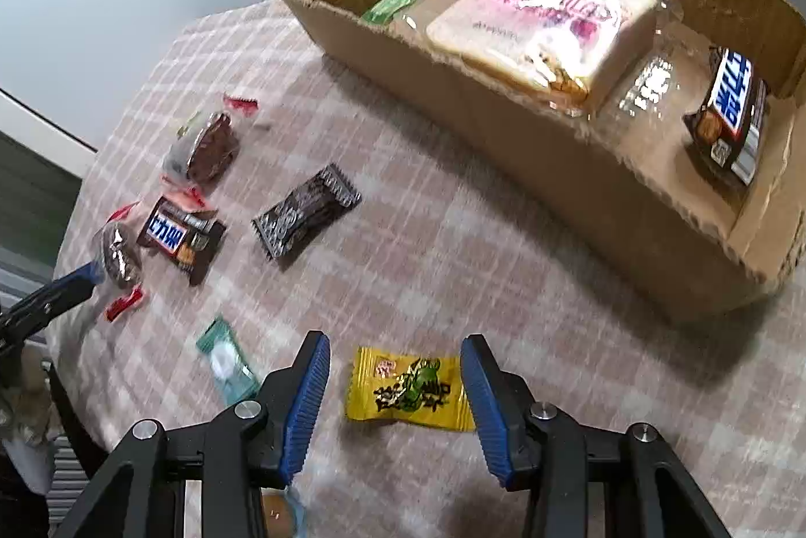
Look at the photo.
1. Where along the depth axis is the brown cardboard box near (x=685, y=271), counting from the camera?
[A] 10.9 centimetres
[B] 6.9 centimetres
B
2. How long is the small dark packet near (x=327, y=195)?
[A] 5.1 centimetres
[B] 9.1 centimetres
A
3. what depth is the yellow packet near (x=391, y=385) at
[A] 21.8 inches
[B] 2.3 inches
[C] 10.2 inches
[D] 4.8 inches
D
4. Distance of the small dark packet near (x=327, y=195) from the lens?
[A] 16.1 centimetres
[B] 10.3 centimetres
A
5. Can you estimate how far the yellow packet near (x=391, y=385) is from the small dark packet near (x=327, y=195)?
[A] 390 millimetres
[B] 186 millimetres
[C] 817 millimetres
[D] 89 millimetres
D
